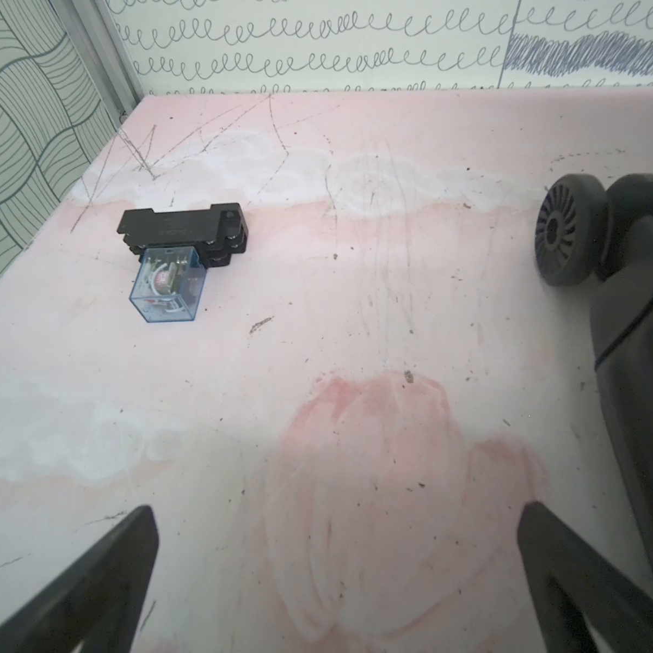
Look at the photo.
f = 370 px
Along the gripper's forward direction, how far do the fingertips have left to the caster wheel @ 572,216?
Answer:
11.4cm.
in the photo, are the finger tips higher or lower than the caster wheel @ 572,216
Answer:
Lower.
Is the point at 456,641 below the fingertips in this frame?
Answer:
Yes.
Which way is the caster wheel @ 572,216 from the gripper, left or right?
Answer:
Right.
